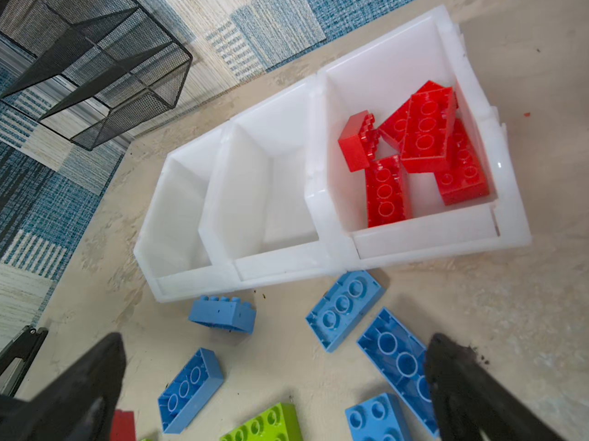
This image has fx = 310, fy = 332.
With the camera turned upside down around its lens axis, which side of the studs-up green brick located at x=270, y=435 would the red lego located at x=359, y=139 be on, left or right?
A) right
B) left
B)

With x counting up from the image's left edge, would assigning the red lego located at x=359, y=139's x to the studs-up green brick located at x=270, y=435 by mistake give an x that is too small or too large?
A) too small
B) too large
B)

